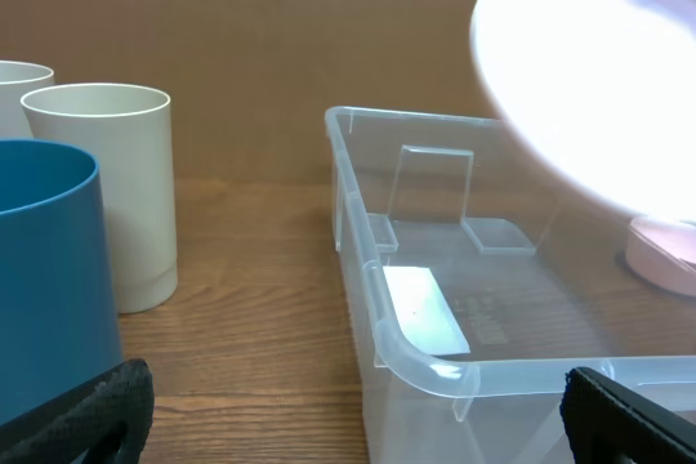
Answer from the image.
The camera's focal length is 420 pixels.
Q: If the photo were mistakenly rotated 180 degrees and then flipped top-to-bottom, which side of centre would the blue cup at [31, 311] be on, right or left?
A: right
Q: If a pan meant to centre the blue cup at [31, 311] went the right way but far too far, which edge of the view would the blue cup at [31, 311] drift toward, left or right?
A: right
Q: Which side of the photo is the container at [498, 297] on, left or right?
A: right
